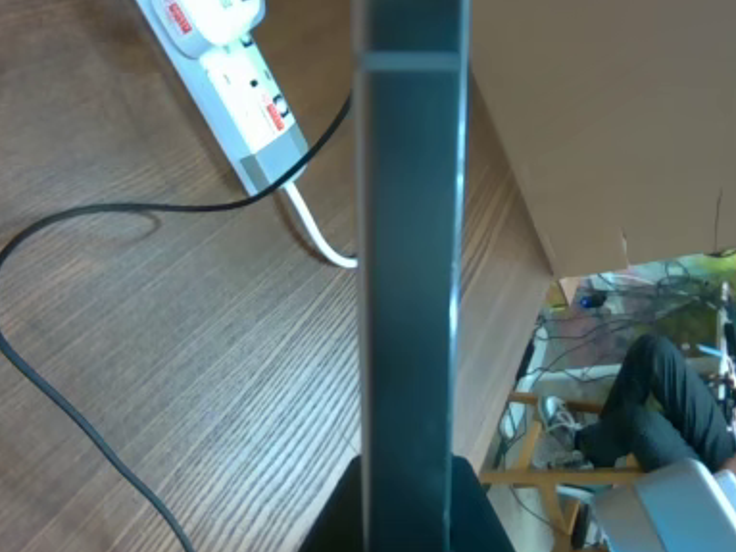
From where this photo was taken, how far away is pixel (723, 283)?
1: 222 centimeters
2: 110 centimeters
1: 222 centimeters
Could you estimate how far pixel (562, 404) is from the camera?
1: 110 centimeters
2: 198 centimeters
2: 198 centimeters
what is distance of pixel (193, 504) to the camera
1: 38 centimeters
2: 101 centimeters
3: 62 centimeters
1: 38 centimeters
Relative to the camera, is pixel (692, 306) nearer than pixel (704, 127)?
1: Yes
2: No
2: No
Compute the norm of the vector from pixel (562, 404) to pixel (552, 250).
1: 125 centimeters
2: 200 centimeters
1: 125 centimeters
